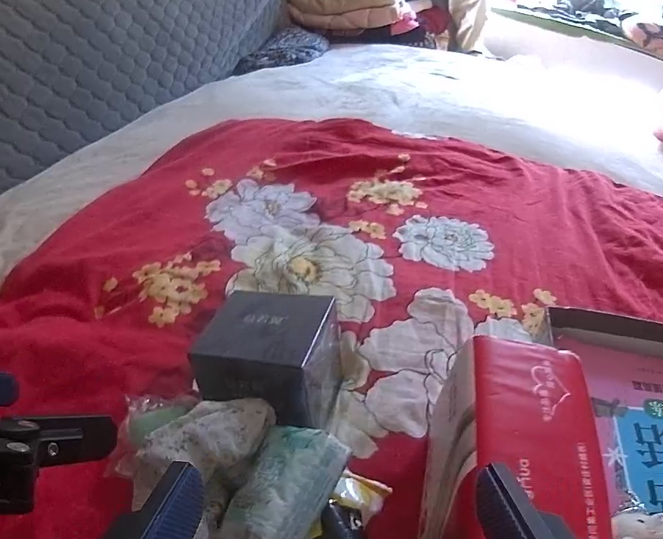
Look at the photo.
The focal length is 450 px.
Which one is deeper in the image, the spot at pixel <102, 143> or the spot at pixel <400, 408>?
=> The spot at pixel <102, 143>
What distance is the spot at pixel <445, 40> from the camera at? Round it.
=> 224 centimeters
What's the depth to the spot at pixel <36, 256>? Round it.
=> 43 centimeters
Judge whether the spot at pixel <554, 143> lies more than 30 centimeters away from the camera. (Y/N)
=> Y
